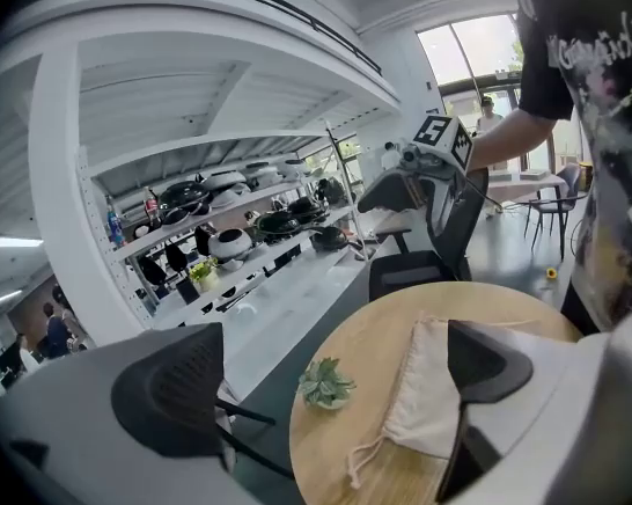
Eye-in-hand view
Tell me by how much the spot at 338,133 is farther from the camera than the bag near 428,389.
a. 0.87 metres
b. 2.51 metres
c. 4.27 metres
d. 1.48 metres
c. 4.27 metres
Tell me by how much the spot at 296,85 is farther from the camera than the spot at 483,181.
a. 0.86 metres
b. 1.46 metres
b. 1.46 metres
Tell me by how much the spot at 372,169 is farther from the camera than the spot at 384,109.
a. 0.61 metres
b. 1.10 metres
b. 1.10 metres
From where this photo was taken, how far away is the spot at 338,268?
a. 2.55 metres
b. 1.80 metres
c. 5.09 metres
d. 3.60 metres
a. 2.55 metres
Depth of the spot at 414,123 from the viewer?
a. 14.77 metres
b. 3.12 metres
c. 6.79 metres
b. 3.12 metres
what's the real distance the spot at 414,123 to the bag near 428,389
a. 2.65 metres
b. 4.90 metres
b. 4.90 metres
